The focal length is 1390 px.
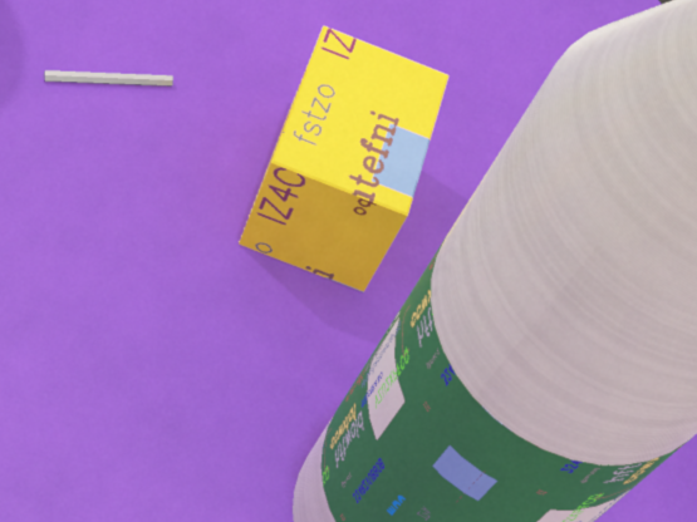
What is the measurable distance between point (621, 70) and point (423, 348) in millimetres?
109

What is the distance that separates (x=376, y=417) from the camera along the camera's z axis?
0.422m

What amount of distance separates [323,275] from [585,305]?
25.2cm

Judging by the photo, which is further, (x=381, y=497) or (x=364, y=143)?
(x=364, y=143)

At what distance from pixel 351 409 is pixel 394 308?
124 millimetres

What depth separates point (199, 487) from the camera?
502mm

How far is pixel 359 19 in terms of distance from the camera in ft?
2.124

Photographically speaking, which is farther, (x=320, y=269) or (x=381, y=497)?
(x=320, y=269)

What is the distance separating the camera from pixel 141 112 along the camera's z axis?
584mm

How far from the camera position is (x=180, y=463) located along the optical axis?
0.505 m

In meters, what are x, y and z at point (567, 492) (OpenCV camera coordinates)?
(0.060, 0.064, 0.385)

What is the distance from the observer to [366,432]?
431mm

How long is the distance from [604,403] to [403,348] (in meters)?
0.075

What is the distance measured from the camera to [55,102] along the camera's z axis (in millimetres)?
574

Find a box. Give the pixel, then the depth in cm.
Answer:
(345, 161), 52.4 cm

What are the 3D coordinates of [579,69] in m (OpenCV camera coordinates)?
(0.053, -0.044, 0.321)

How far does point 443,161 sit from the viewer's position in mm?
616
